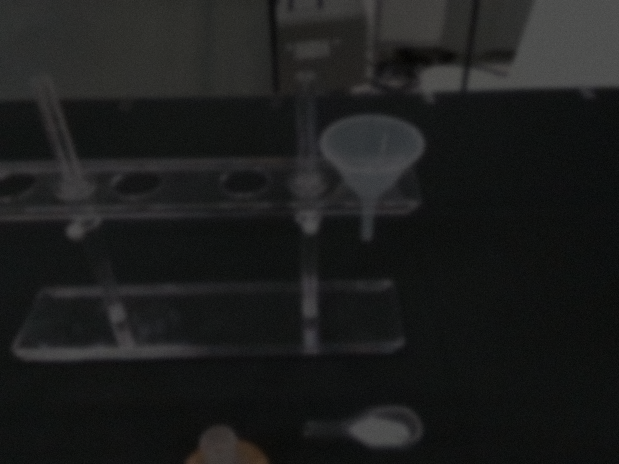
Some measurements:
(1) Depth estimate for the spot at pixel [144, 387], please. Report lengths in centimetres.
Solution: 58.7 cm
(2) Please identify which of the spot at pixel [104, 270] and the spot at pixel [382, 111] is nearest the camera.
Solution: the spot at pixel [104, 270]
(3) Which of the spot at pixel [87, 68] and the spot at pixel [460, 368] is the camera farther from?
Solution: the spot at pixel [87, 68]
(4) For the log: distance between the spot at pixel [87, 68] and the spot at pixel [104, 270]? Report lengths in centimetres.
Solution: 108.1 cm
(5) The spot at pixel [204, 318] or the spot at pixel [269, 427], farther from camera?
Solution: the spot at pixel [204, 318]
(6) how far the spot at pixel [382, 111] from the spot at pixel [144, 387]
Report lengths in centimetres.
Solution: 62.7 cm
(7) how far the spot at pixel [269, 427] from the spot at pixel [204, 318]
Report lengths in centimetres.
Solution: 15.5 cm
